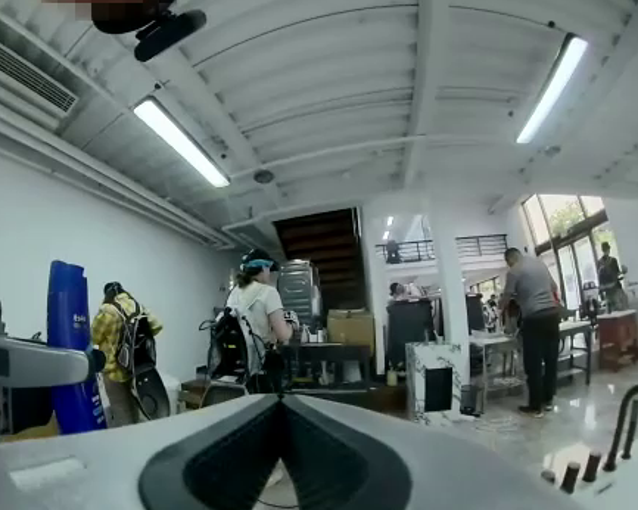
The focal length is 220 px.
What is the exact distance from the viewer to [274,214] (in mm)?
3136

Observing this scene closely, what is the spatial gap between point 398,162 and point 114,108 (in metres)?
3.01

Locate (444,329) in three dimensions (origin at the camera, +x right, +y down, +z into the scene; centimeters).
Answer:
(153.0, 85.0, 246.0)

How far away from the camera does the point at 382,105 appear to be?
185.6 cm

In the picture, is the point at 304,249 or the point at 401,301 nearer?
the point at 401,301

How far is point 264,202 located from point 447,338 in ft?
9.91

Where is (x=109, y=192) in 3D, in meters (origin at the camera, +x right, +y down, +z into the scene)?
(-2.265, -0.781, 1.799)

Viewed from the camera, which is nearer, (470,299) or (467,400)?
(467,400)

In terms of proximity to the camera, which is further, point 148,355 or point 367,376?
point 367,376

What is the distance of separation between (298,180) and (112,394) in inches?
117.50

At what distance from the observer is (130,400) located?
107.9 centimetres

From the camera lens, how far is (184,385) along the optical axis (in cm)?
248.0

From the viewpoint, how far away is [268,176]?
2138 millimetres

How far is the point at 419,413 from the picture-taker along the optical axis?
1747 mm

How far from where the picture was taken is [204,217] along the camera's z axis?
10.945ft

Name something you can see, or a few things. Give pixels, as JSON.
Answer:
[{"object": "bottle", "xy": [69, 304]}]

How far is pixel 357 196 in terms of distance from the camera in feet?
9.57

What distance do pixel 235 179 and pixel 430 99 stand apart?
225.1 centimetres
